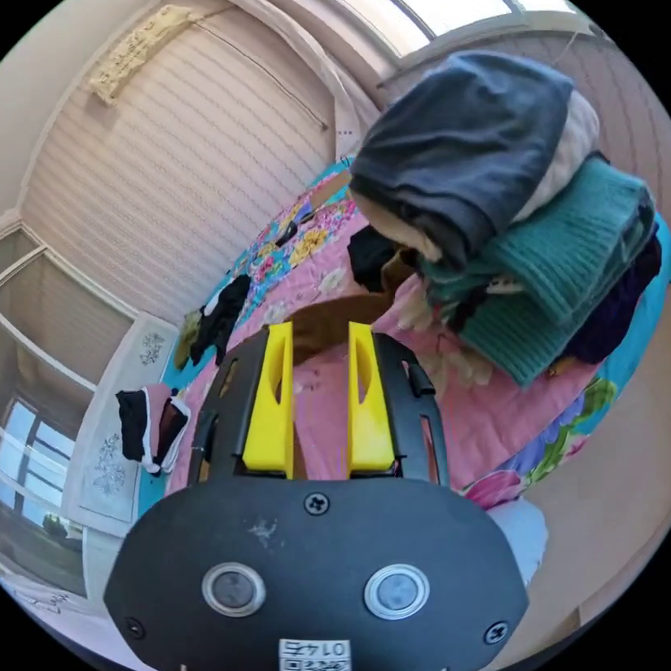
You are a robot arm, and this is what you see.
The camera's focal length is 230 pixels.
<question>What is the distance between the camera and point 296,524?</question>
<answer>about 1.6 in</answer>
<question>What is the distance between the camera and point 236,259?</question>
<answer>about 70.3 in</answer>
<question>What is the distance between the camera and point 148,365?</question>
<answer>about 57.8 in</answer>
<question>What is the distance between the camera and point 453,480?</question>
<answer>about 9.5 in</answer>
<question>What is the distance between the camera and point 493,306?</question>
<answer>about 7.6 in</answer>
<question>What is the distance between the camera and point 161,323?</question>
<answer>about 71.8 in</answer>
